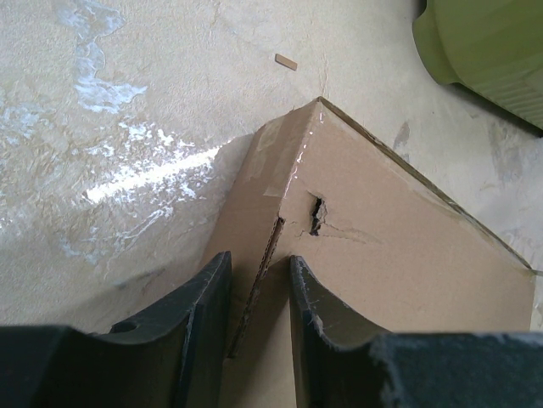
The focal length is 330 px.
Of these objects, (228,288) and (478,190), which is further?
(478,190)

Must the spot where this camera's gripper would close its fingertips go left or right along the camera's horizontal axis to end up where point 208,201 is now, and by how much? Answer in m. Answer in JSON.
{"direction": "left", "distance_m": 0.032}

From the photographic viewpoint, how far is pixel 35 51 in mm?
151

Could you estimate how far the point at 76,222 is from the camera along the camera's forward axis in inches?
6.14

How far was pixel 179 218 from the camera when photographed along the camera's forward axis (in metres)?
0.182

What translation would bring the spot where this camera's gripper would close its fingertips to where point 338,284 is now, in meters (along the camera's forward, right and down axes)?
(0.011, 0.038, 0.013)

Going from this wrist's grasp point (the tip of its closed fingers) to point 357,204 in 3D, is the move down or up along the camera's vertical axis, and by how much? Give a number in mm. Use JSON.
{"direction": "up", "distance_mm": 26}

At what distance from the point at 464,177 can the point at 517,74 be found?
0.345ft

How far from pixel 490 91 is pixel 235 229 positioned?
0.292m

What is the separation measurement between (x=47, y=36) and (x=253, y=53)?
0.112 m

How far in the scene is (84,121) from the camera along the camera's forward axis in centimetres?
16.0

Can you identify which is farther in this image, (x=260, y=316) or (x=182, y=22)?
(x=182, y=22)

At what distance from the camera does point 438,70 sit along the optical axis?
31.0 centimetres

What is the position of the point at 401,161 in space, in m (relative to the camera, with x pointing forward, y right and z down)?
(0.187, 0.071, -0.026)

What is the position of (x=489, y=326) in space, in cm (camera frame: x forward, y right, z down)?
(23.4, 15.2, 8.6)

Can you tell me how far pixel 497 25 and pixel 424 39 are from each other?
0.063 meters

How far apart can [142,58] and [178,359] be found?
168 mm

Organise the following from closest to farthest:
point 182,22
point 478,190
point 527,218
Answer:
point 182,22 < point 478,190 < point 527,218

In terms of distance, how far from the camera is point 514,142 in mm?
410

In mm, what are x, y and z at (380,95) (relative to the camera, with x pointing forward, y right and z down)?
(279, 88, -94)

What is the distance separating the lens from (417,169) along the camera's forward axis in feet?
0.984

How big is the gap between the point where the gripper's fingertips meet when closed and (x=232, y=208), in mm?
42

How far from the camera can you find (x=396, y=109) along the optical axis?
28.9 centimetres

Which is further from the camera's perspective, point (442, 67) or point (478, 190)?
point (478, 190)

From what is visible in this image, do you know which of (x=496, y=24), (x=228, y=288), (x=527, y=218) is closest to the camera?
(x=228, y=288)

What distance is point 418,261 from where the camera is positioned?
0.626 ft

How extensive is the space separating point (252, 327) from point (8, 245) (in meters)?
0.112
